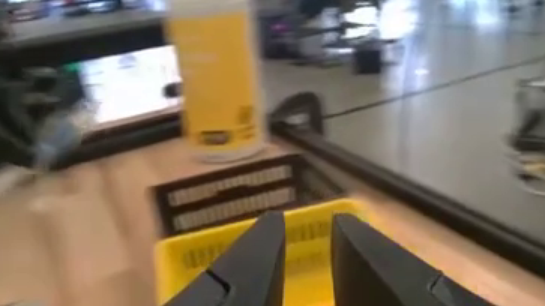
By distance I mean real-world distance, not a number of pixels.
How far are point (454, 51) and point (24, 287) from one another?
4695mm

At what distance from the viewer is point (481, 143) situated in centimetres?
267.5

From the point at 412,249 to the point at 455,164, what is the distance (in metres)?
2.221

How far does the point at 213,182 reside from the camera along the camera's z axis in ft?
1.541

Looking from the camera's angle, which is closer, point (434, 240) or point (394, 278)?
point (394, 278)

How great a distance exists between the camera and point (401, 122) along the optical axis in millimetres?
3137

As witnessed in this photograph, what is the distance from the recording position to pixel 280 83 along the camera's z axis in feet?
14.450

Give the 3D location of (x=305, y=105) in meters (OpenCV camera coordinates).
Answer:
(0.048, -0.069, 0.716)

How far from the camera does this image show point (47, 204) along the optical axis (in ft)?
1.853

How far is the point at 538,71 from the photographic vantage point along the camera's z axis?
3790 mm

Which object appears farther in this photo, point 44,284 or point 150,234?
point 150,234

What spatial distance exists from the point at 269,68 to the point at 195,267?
474.7cm

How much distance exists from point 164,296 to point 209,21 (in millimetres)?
354

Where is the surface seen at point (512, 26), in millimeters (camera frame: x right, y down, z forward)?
(2378, -1256, 4787)

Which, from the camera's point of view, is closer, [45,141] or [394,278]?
[394,278]

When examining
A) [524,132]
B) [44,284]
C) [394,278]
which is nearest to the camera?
[394,278]

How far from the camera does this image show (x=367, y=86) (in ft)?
12.920

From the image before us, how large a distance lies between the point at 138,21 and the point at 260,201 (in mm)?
677

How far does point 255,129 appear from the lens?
628mm

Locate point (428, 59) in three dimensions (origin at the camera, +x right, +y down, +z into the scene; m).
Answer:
(1.437, -0.864, 4.470)

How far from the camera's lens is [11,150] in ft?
1.313

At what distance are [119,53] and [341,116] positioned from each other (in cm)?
247.0

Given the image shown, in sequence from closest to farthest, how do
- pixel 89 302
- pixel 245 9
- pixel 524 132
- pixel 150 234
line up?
pixel 89 302
pixel 150 234
pixel 245 9
pixel 524 132
